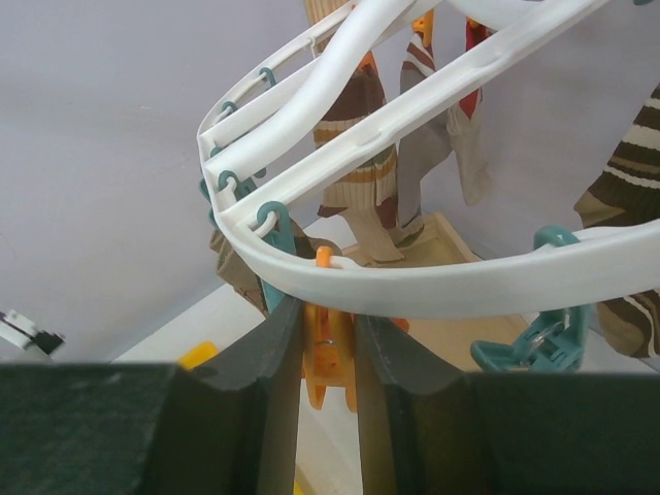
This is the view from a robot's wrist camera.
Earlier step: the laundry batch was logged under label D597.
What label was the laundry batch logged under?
The laundry batch was logged under label D597.
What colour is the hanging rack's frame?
White
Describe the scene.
A dark two-fingered gripper is at an orange clip on a white plastic hanging rack. Striped socks and other fabric items hang from the rack, along with several teal clips. Behind them are a pale wall, a light surface and a wooden tray-like object.
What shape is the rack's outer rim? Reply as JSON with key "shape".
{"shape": "curved"}
